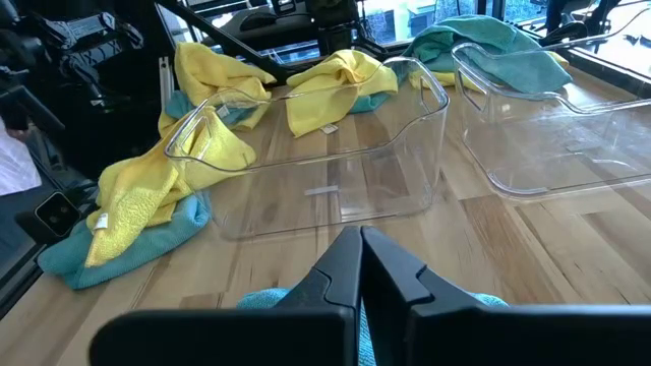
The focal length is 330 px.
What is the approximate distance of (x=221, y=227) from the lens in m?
0.34

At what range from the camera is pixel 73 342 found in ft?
0.90

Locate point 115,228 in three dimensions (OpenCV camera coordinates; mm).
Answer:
(-204, 42, 309)

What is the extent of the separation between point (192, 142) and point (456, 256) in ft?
0.96

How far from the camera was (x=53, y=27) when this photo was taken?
67.9 centimetres

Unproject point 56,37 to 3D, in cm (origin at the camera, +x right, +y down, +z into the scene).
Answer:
(-57.7, -30.7, 68.3)

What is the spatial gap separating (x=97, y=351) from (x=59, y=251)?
16.23 inches

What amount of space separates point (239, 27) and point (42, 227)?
0.89m

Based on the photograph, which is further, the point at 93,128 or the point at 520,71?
the point at 93,128

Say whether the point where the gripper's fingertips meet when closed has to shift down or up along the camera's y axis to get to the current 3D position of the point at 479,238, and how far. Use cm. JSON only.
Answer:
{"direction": "down", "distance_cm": 2.9}

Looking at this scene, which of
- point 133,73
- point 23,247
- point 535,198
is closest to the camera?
point 535,198

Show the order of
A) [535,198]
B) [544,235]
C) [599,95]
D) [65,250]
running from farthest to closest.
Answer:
1. [599,95]
2. [65,250]
3. [535,198]
4. [544,235]

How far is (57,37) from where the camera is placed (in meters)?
0.68

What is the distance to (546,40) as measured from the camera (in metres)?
0.59

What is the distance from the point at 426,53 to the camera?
0.57 m

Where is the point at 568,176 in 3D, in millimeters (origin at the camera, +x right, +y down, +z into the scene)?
(236, -7, 327)

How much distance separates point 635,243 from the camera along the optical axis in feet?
0.83

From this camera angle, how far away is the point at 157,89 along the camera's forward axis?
2.545 ft

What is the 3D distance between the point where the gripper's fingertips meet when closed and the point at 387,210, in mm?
227

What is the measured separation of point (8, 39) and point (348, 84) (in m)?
0.65

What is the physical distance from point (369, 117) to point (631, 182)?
32.4cm

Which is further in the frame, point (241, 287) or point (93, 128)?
point (93, 128)

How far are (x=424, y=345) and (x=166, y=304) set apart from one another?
0.30m

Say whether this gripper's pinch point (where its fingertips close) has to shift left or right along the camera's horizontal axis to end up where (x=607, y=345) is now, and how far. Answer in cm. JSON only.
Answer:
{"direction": "right", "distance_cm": 1.9}

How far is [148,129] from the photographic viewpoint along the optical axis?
782 millimetres

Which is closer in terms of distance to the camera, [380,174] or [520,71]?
[380,174]

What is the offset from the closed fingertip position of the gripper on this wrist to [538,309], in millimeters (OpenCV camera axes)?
(13, -4, -73)
